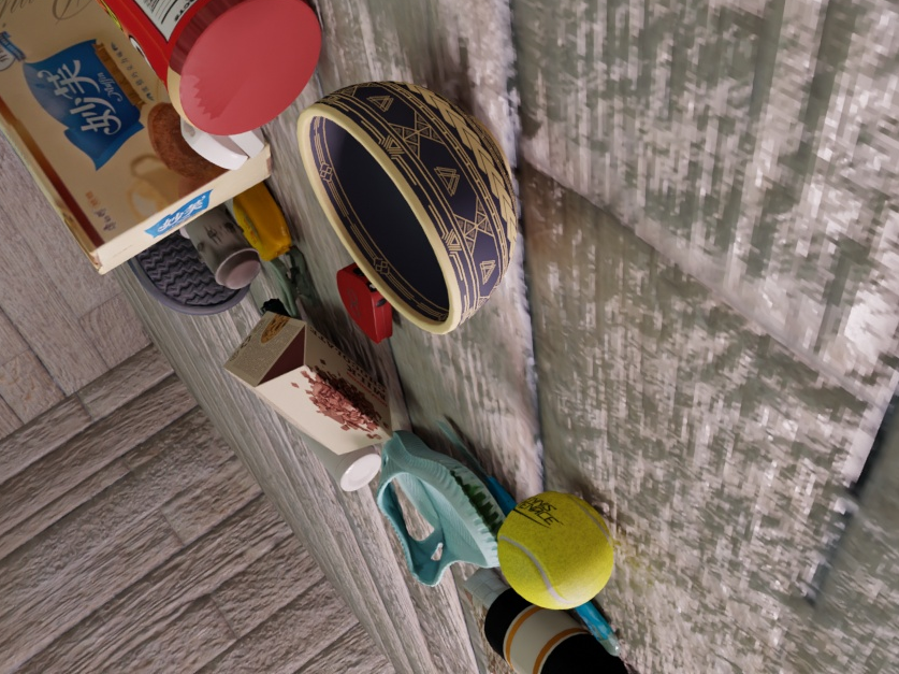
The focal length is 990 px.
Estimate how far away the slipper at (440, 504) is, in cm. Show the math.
Edge pixels: (406, 430), (473, 565)
True size across the line of sight ≈ 12.1 cm
Size in pixels = √((473 - 406)² + (565 - 430)²) = 151 px
Distance = focal length · true size / size in pixels = 990 · 12.1 / 151 = 79.3 cm
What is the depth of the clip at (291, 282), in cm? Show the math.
Edge pixels: (285, 253), (307, 317)
True size across the line of sight ≈ 5.9 cm
Size in pixels = √((307 - 285)² + (317 - 253)²) = 68 px
Distance = focal length · true size / size in pixels = 990 · 5.9 / 68 = 85.9 cm
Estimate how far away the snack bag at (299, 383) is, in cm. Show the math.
Edge pixels: (250, 332), (384, 442)
True size across the line of sight ≈ 15.1 cm
Size in pixels = √((384 - 250)² + (442 - 332)²) = 173 px
Distance = focal length · true size / size in pixels = 990 · 15.1 / 173 = 86.4 cm
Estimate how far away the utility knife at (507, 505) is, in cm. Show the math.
Edge pixels: (440, 422), (620, 653)
True size across the line of sight ≈ 21.0 cm
Size in pixels = √((620 - 440)² + (653 - 422)²) = 293 px
Distance = focal length · true size / size in pixels = 990 · 21.0 / 293 = 71.0 cm
